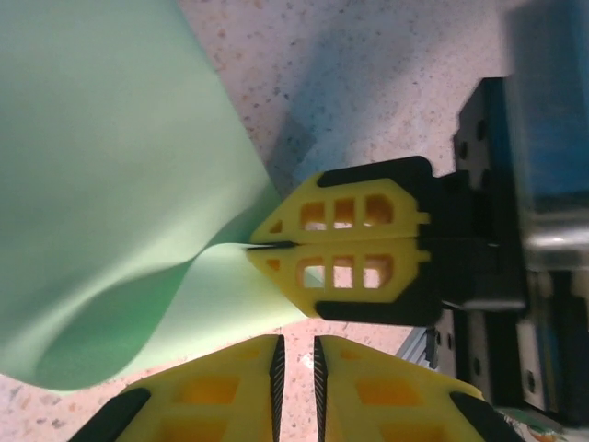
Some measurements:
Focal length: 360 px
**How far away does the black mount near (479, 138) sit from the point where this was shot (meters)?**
0.114 meters

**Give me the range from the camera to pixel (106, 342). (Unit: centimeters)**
10.6 centimeters

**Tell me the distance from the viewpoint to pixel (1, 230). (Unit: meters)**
0.081 meters

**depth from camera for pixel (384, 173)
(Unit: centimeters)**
11.7 centimeters

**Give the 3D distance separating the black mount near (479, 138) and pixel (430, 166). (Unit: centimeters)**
1.9 centimeters

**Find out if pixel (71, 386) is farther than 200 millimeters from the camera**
Nope

